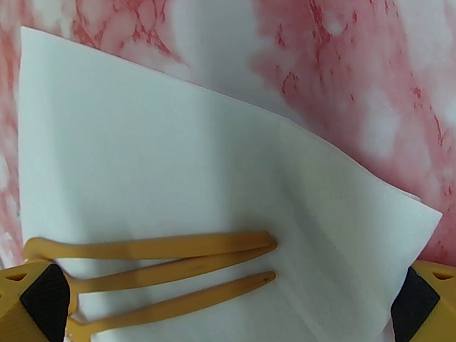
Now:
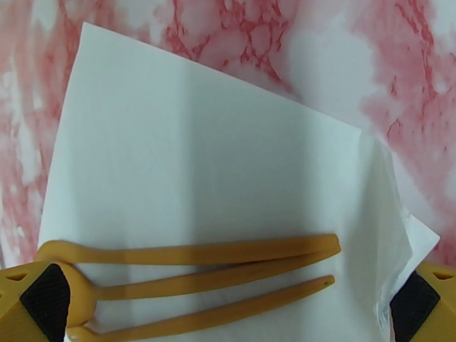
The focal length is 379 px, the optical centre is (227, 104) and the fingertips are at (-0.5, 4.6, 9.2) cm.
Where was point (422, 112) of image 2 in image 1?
[317, 59]
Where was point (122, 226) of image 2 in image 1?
[81, 219]
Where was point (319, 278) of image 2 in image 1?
[259, 274]
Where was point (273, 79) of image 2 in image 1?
[163, 52]
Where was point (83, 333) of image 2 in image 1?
[70, 324]
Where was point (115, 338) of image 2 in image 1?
[99, 327]
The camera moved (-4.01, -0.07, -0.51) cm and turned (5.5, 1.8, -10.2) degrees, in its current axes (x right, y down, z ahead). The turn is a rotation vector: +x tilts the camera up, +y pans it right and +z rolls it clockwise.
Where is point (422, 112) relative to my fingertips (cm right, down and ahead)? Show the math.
Same point in image 1: (317, 59)
Lens distortion: too large to triangulate
Depth ≈ 11.0 cm
Right of the camera ≈ 6.4 cm
Down from the camera ≈ 0.2 cm
Offset = (right, down, depth) - fingertips = (6.4, 0.2, 11.0) - (-0.5, 4.6, 9.2) = (6.9, -4.4, 1.8) cm
Between the fingers? no
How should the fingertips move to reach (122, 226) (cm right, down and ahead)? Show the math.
Same point in image 1: (81, 219)
Lens distortion: too large to triangulate
Depth ≈ 16.6 cm
Right of the camera ≈ -4.9 cm
Down from the camera ≈ 5.7 cm
Offset = (right, down, depth) - fingertips = (-4.9, 5.7, 16.6) - (-0.5, 4.6, 9.2) = (-4.4, 1.1, 7.4) cm
Between the fingers? no
